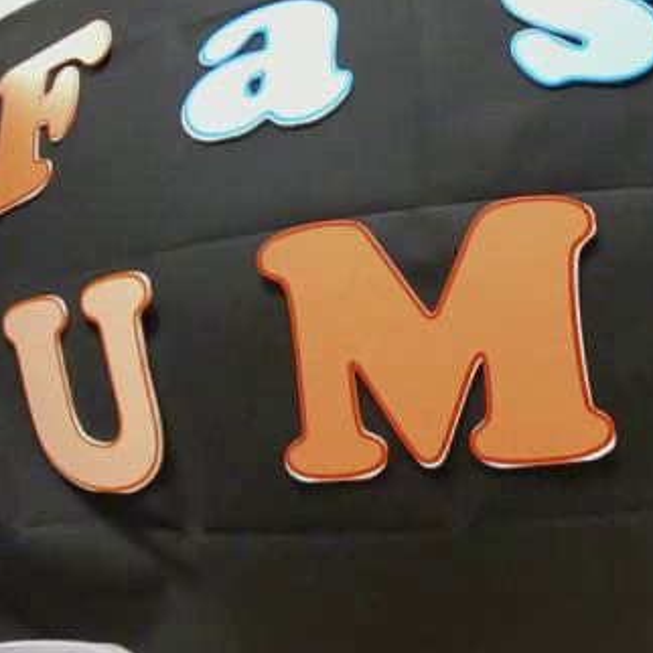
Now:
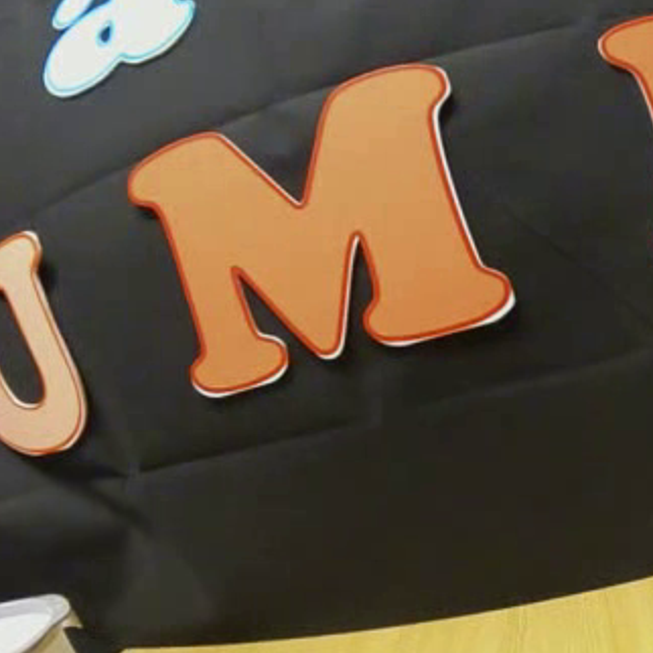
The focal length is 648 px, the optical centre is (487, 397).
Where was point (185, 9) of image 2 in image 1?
[342, 80]
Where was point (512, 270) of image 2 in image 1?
[617, 414]
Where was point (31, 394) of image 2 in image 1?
[103, 432]
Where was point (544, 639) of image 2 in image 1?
out of view
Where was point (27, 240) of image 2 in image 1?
[136, 281]
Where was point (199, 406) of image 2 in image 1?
[284, 485]
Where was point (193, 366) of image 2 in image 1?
[289, 446]
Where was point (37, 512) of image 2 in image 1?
[76, 543]
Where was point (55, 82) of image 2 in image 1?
[193, 122]
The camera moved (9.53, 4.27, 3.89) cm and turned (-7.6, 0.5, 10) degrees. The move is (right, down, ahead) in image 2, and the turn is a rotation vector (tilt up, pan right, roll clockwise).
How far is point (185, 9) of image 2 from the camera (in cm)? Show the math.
Match in image 1: (342, 80)
Lens distortion: too large to triangulate
Depth by eye ≈ 54.0 cm
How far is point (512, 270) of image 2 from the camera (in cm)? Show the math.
Match in image 1: (617, 414)
Lens distortion: too large to triangulate
Depth by eye ≈ 58.6 cm
